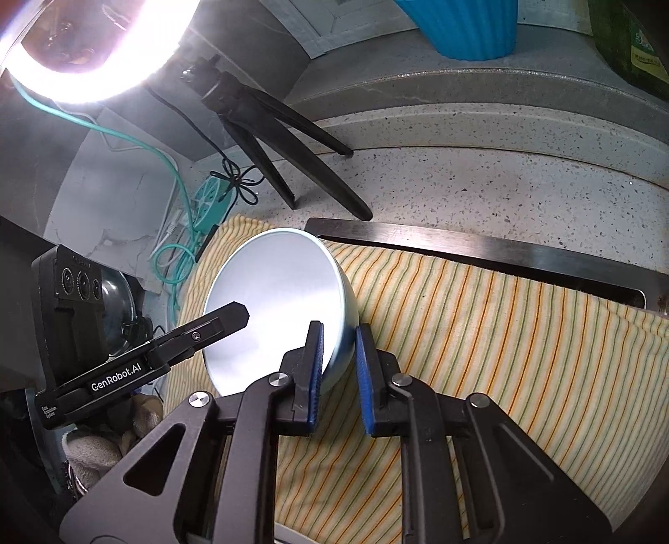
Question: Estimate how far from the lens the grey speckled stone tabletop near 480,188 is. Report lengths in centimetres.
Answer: approximately 17.8 centimetres

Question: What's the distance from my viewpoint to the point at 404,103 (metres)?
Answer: approximately 0.186 metres

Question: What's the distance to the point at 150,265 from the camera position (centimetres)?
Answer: approximately 43.6 centimetres

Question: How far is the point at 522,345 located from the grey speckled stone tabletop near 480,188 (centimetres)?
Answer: approximately 13.0 centimetres

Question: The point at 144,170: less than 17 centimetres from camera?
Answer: no

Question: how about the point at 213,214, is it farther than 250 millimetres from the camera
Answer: yes

